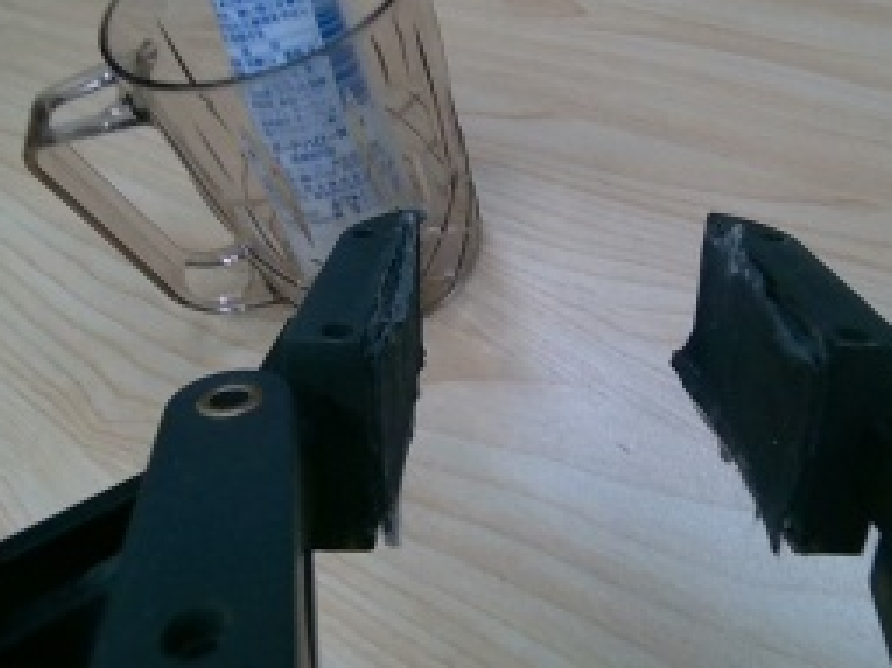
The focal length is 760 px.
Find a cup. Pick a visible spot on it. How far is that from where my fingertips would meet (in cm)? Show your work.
Where the fingertips would meet: at (559, 292), depth ≈ 11.2 cm
Cup: at (400, 145), depth ≈ 19.5 cm
Ahead = object depth - fingertip depth = 19.5 - 11.2 = 8.3 cm
Right of the fingertips ≈ -3.4 cm
Down from the fingertips ≈ -3.3 cm
Total distance = √(ahead² + right² + down²) = √(8.3² + (-3.4)² + (-3.3)²) = 9.6 cm
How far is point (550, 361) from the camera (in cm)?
21.6
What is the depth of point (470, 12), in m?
0.34
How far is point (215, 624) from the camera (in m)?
0.05
